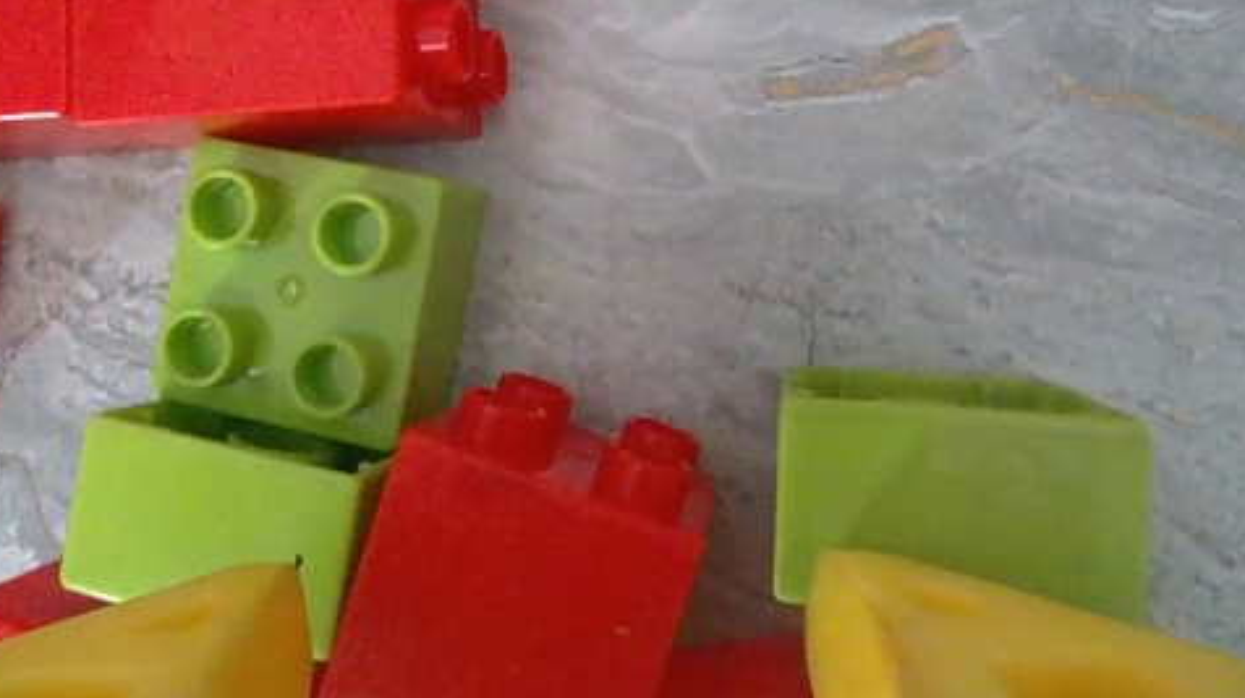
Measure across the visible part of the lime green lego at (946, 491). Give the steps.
True size: about 3.2 cm
Edge pixels: (776, 482), (1150, 503)
Size in the image = sqrt((1150 - 776)^2 + (503 - 482)^2) = 375 px
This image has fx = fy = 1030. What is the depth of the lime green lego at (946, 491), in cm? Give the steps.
Depth = focal length * true size / size in the image = 1030 * 3.2 / 375 = 8.8 cm
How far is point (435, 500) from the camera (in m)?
0.101
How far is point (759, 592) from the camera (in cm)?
12.5
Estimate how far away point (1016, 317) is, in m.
0.120
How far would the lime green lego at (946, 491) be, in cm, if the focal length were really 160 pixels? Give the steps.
Depth = focal length * true size / size in the image = 160 * 3.2 / 375 = 1.4 cm
